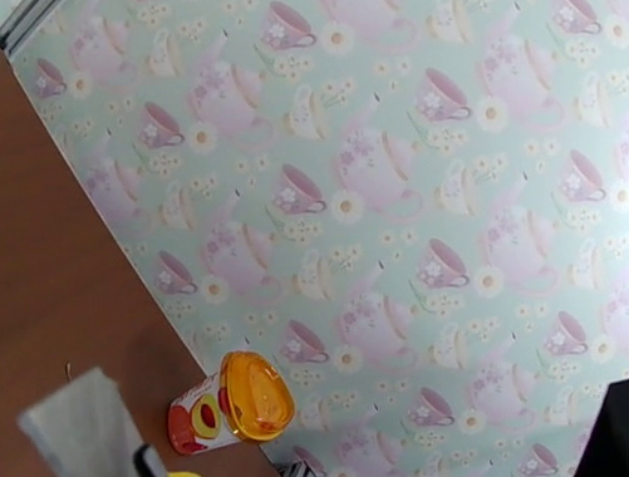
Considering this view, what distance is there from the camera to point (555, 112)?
53.9cm

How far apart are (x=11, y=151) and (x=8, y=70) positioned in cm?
14.0

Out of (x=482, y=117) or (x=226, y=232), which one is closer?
(x=482, y=117)

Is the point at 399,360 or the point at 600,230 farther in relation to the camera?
the point at 399,360

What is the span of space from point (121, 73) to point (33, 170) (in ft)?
0.583

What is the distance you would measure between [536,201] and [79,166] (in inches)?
22.84

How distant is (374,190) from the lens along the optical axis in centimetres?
60.2

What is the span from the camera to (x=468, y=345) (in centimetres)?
62.1

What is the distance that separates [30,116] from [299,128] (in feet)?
1.068

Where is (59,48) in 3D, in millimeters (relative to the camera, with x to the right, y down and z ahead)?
(-337, -262, 623)

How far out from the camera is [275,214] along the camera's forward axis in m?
0.631

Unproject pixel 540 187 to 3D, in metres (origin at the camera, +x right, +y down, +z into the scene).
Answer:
(0.261, -0.058, 0.563)

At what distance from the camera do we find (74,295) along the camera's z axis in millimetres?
493

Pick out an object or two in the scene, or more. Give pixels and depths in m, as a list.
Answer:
- orange-lidded cup [232,407]: 0.462 m

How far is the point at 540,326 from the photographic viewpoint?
0.598m

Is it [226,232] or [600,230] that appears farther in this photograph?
[226,232]

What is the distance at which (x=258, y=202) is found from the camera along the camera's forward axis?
632 millimetres

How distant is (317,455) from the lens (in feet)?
2.284
